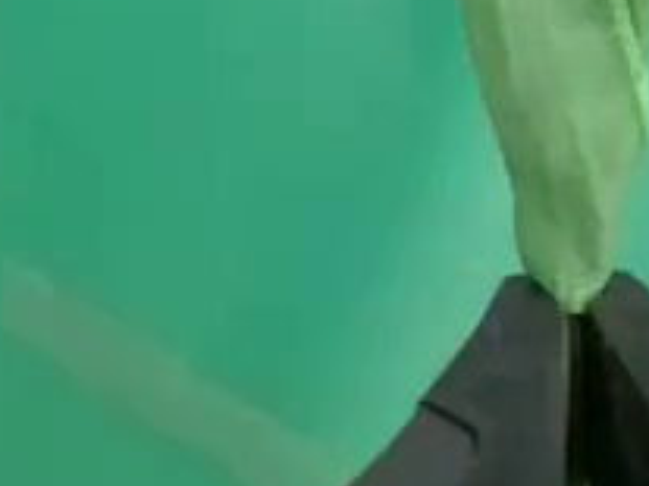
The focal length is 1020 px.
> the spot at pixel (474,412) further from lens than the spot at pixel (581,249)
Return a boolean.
False
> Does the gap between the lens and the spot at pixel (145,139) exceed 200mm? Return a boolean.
True
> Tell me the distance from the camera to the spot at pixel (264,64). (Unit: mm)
395mm
